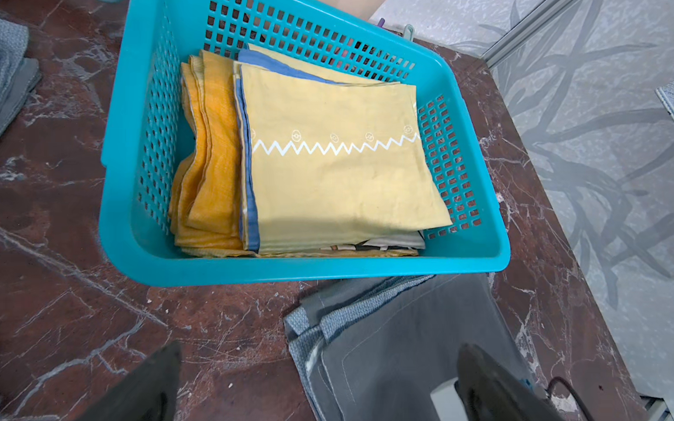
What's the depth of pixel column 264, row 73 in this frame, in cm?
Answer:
Around 27.0 cm.
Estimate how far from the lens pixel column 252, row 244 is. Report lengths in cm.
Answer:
Close to 25.6 cm.
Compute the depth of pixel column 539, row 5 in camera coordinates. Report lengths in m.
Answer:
Around 0.662 m.
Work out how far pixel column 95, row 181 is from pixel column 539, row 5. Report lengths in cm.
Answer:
Roughly 88.0 cm in a straight line.
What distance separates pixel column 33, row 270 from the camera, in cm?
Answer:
Around 19.8 cm.
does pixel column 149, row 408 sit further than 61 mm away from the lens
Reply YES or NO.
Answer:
YES.
